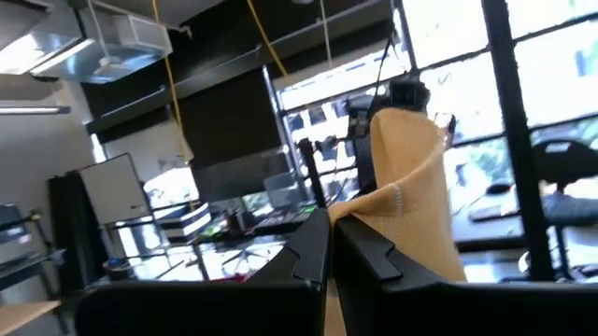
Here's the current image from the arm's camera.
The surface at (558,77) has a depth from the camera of 2.2m.
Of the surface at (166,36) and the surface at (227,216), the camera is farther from the surface at (166,36).
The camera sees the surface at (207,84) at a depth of 3.4m.
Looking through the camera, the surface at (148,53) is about 3.3m away.
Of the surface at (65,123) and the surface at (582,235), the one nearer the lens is the surface at (582,235).
